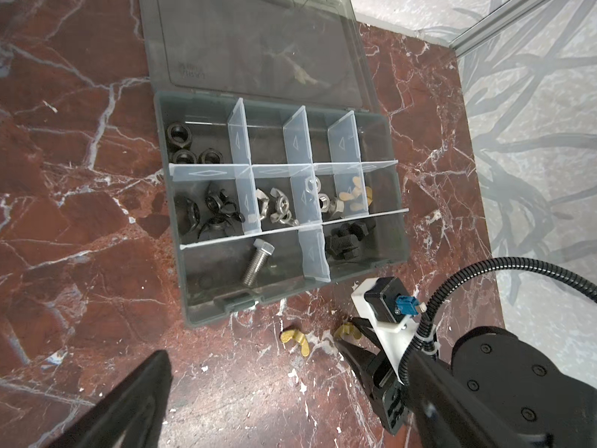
* **estimated 3D distance, the spot at x=27, y=327 to the spot at x=50, y=51:** 225 millimeters
* **farther object (the spot at x=325, y=176 | the spot at x=16, y=29):** the spot at x=325, y=176
* **farther one between the spot at x=27, y=327 and the spot at x=512, y=158:** the spot at x=512, y=158
